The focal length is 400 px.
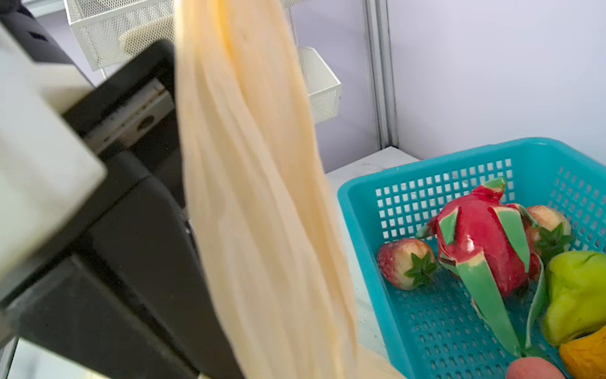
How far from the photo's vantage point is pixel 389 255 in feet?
1.557

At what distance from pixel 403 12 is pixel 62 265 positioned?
70.9 cm

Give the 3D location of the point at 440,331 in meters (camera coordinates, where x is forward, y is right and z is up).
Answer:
(0.429, 0.138, -0.137)

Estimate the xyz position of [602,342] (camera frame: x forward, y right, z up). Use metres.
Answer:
(0.349, 0.238, -0.115)

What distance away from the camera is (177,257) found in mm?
98

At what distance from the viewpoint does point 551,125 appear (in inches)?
20.35

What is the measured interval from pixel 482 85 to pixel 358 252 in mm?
340

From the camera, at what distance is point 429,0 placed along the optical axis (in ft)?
2.055

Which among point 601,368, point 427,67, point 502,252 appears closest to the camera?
point 601,368

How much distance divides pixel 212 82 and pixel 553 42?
525mm

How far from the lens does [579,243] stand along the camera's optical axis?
459mm

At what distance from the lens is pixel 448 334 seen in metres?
0.429

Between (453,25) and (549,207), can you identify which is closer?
(549,207)

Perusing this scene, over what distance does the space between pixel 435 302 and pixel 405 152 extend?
0.418 meters

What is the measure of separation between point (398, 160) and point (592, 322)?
0.430 m

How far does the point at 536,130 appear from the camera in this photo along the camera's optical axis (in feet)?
1.767

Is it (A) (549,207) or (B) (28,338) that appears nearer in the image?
(B) (28,338)

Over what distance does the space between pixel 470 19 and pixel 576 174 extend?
24.1cm

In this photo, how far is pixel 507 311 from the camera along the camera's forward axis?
417 millimetres

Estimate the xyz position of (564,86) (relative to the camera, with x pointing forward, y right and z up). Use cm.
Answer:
(48.4, 29.5, 11.1)

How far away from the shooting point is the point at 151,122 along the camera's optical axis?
111 millimetres

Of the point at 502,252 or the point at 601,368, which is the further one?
the point at 502,252

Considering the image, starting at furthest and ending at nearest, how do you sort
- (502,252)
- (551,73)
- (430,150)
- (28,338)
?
(430,150) > (551,73) > (502,252) > (28,338)
